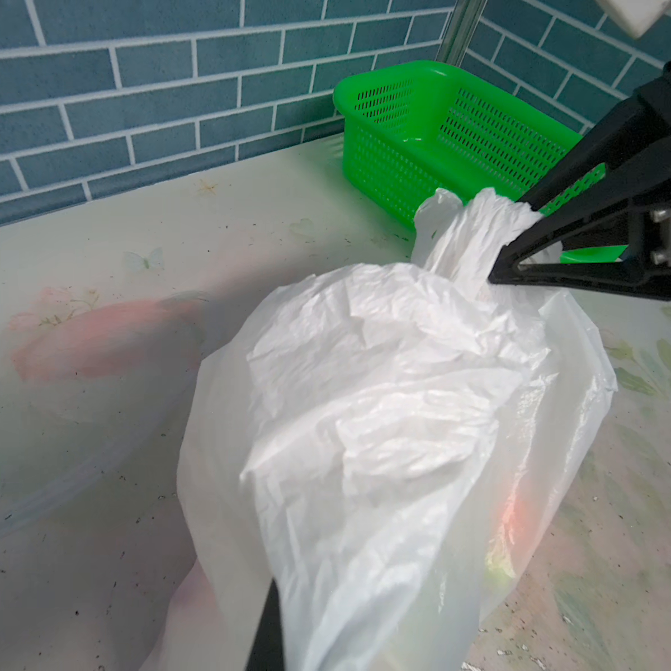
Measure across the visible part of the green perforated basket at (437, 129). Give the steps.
True size ≈ 27.9 cm
Opposite edges: (343, 163), (536, 109)
Size in the image = √((536 - 343)² + (163 - 109)²) = 200 px
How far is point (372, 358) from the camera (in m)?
0.112
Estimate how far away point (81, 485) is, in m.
0.286
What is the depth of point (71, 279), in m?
0.385
